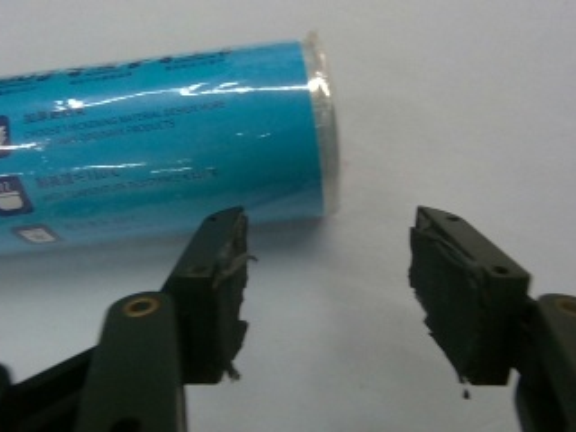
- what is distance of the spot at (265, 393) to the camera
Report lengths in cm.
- Approximately 12.9 centimeters
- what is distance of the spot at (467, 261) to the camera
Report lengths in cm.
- Approximately 7.4 centimeters
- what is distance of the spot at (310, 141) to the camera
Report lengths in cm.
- Approximately 10.9 centimeters
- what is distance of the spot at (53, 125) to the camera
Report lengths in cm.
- Approximately 10.7 centimeters
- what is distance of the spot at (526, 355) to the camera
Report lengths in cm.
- Approximately 6.7 centimeters
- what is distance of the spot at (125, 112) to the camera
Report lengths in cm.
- Approximately 10.7 centimeters
